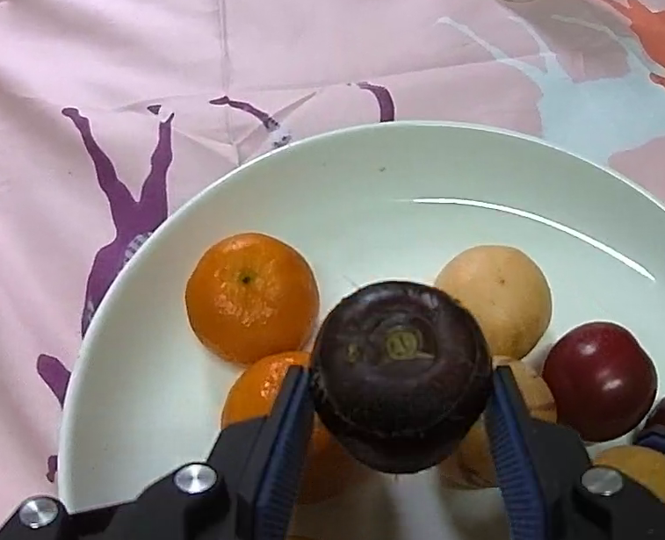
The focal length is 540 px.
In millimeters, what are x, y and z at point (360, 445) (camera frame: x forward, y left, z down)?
(109, -5, 37)

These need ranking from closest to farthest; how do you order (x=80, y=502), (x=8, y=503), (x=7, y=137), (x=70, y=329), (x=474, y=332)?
(x=474, y=332) → (x=80, y=502) → (x=8, y=503) → (x=70, y=329) → (x=7, y=137)

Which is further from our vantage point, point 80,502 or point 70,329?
point 70,329

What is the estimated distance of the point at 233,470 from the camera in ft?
0.285

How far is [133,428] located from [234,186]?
0.312 ft

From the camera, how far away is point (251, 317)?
16.7cm

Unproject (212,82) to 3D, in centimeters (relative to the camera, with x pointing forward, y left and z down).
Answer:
(28.4, 6.9, -10.3)

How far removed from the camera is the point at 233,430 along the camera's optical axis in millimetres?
98

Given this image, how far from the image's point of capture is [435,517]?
162mm

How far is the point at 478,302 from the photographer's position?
172 mm

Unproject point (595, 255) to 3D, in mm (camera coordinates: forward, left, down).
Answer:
(206, -109, -5)

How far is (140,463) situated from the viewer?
0.162 metres

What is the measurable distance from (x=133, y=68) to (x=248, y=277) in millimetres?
196

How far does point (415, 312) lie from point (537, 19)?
0.290m

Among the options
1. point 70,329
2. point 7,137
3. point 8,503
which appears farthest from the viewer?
point 7,137

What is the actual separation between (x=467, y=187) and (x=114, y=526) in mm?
185

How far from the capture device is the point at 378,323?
117mm

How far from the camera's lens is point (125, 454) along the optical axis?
16.0 centimetres

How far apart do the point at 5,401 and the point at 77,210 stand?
97 millimetres

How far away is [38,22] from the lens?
324 millimetres

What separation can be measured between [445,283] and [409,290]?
2.51 inches

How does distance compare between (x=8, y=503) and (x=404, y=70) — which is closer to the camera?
(x=8, y=503)
